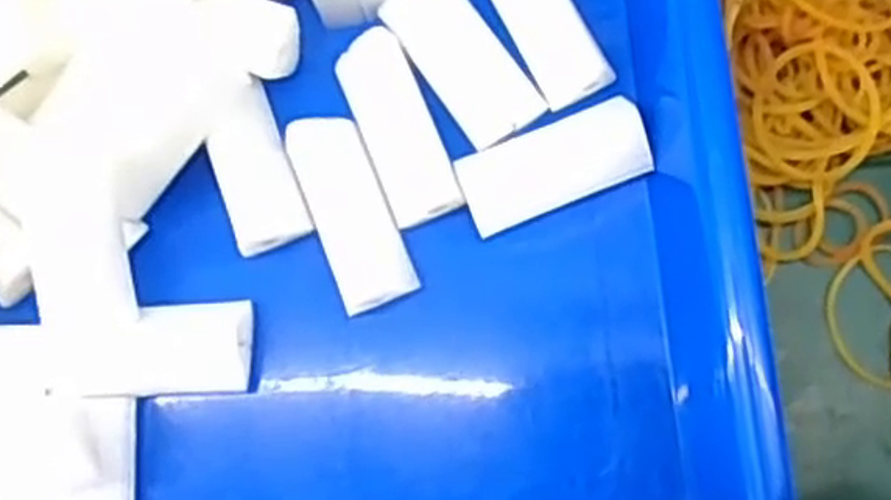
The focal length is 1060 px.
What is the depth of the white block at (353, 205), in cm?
25.2
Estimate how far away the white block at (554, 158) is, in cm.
25.6
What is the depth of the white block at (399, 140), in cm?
25.7
